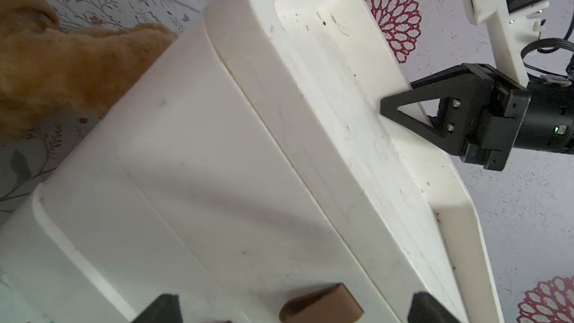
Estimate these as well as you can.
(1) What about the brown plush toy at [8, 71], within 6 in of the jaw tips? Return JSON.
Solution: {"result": false}
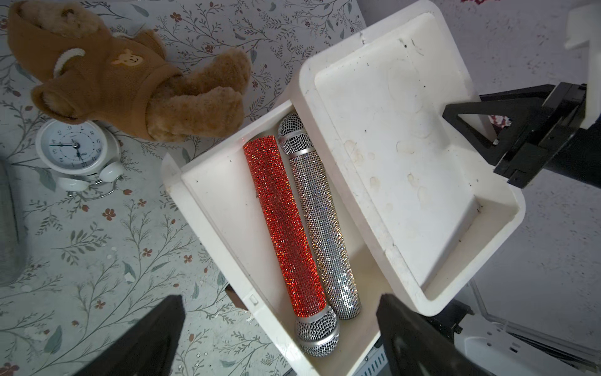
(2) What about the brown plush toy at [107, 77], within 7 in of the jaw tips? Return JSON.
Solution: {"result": false}
